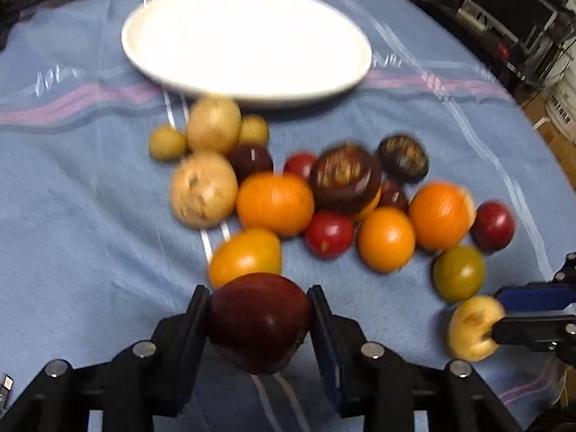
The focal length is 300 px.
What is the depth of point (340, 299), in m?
0.172
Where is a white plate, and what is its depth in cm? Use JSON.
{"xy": [248, 35], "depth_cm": 29.4}
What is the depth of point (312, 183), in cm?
17.0
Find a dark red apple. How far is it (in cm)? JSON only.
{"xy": [257, 326], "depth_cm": 9.3}
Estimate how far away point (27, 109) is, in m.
0.213
